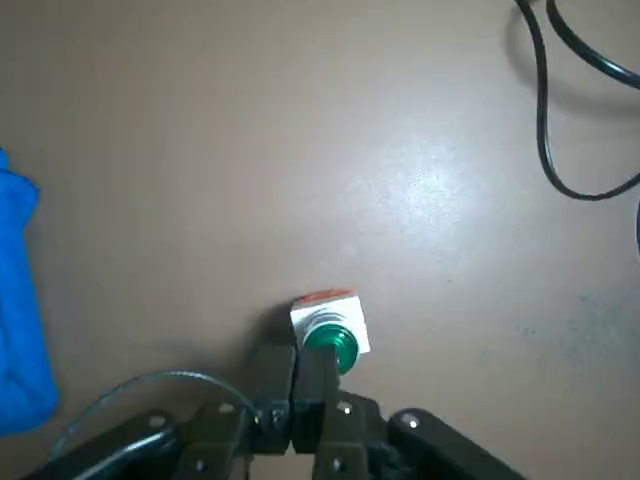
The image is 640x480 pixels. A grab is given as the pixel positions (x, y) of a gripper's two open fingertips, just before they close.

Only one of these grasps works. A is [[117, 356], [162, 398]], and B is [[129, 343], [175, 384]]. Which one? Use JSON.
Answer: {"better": "A", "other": "blocked"}

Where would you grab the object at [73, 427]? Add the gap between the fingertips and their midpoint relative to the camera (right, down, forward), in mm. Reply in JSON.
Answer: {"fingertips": [[93, 380], [118, 412]], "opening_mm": 26, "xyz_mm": [-140, 99, 248]}

